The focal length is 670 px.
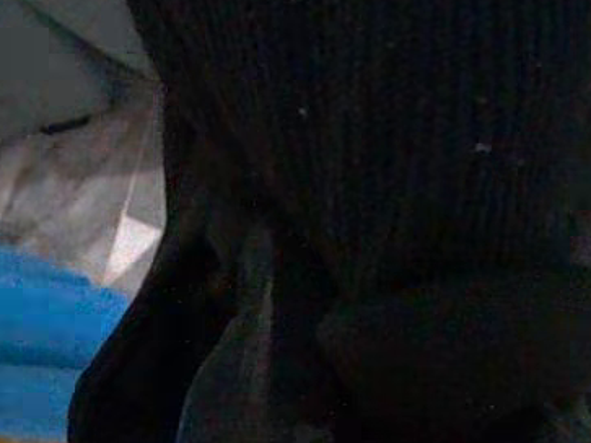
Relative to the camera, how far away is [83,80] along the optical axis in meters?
1.02

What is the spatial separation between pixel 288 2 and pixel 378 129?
0.047ft

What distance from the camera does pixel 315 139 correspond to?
60mm

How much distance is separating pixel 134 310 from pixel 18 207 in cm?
122.0

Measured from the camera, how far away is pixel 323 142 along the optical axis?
0.06m

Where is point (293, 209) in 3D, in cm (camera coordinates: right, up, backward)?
(0.0, 0.1, -6.4)

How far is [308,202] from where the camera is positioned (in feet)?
0.20

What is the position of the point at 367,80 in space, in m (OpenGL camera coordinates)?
(0.006, 0.012, -0.057)

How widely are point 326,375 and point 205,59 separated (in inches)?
1.28

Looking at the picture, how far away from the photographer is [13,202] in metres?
1.25

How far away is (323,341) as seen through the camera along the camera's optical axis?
0.199 feet

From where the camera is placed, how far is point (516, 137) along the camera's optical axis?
0.189ft

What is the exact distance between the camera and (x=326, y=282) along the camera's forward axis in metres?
0.06

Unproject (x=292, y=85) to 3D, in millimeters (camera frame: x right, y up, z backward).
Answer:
(0, 13, -61)

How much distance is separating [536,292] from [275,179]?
0.086 feet

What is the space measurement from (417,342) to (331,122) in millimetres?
21

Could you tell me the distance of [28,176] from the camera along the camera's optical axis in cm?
125.7
